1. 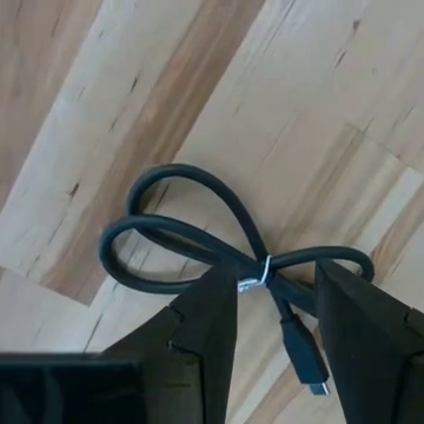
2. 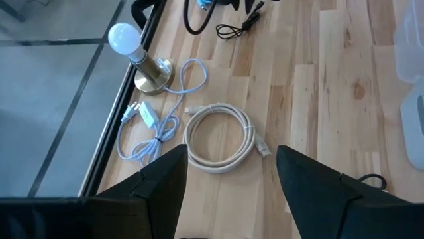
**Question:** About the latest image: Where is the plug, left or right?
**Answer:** Left

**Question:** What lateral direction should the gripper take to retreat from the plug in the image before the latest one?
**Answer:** Left

